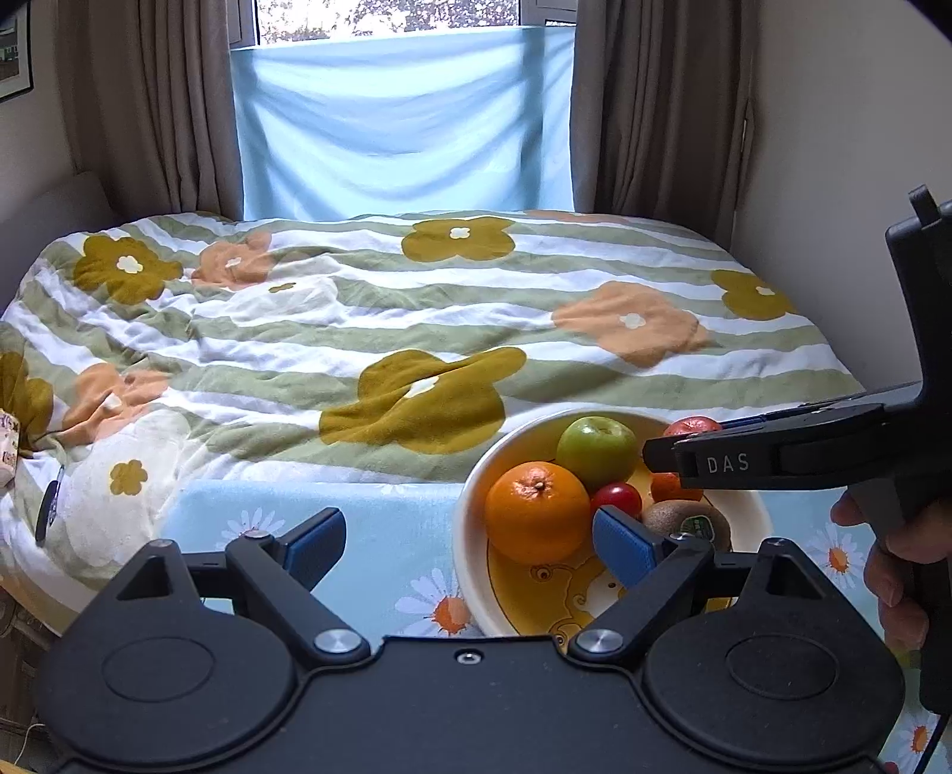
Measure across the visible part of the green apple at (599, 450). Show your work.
Physical span ~ 4.9 cm
Edge pixels: (569, 425), (630, 476)
Apparent span = sqrt((630 - 569)**2 + (476 - 425)**2) = 80 px
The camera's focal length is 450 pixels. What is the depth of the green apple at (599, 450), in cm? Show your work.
Distance from the camera = focal length * physical span / apparent span = 450 * 4.9 / 80 = 27.6 cm
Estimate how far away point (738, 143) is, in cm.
98.5
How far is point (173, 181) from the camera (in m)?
1.057
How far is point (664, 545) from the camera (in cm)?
10.1
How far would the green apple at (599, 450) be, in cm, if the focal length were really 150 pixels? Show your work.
Distance from the camera = focal length * physical span / apparent span = 150 * 4.9 / 80 = 9.2 cm
